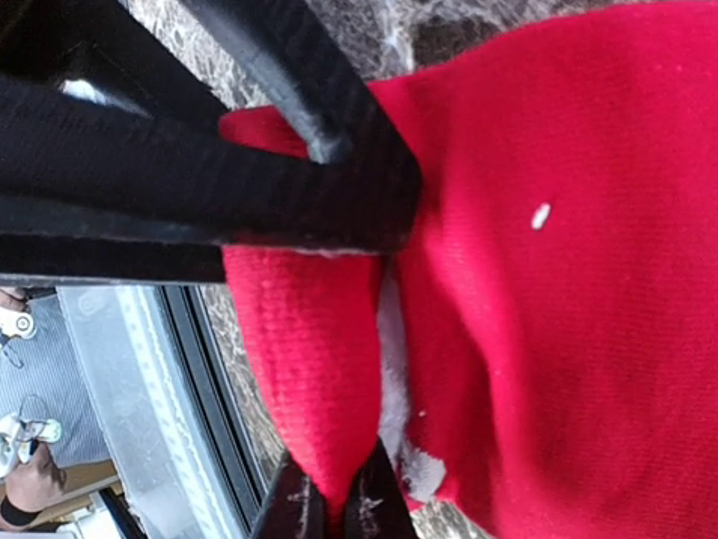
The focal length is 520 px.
Q: the depth at the spot at pixel [631, 204] (cm)?
A: 5.2 cm
Q: please estimate depth for the spot at pixel [277, 351]
Use cm.
A: 7.1 cm
Q: I need to know: is the spot at pixel [149, 70] over 10 cm from the camera? Yes or no?
A: no
